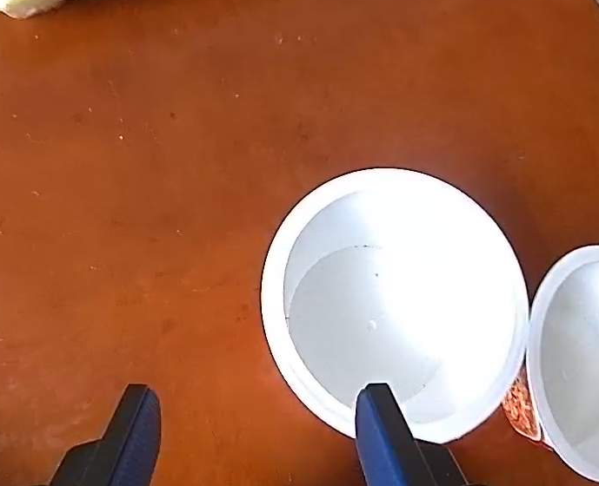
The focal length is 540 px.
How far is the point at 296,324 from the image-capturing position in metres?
0.23

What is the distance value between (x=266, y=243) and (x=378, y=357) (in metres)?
0.07

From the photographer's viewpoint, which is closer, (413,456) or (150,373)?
(413,456)

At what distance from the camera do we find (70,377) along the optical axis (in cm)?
21.1

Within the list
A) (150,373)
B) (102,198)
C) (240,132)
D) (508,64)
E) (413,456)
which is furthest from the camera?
(508,64)

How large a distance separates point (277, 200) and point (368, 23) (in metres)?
0.14

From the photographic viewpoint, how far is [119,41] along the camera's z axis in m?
0.28

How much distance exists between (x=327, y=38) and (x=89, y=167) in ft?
0.52

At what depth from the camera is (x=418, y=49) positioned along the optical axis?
0.32 m

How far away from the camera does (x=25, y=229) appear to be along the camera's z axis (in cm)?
23.0

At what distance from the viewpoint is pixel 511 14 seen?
35.2cm

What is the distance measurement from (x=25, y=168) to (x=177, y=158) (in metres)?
0.08

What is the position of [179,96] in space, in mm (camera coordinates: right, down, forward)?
(-63, -78, 270)

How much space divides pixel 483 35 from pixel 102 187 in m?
0.27

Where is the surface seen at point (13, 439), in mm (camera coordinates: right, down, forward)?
(-123, 85, 196)

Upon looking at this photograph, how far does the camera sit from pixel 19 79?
0.26 metres

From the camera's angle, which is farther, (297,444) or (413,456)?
(297,444)

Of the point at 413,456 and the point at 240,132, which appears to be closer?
the point at 413,456

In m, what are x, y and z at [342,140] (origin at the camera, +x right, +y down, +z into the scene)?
(0.023, -0.055, 0.279)

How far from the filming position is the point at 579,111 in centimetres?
32.9

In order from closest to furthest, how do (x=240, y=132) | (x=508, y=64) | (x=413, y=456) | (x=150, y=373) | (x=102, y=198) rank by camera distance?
(x=413, y=456), (x=150, y=373), (x=102, y=198), (x=240, y=132), (x=508, y=64)

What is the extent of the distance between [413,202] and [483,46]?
0.18 meters

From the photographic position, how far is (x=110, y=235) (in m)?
0.24
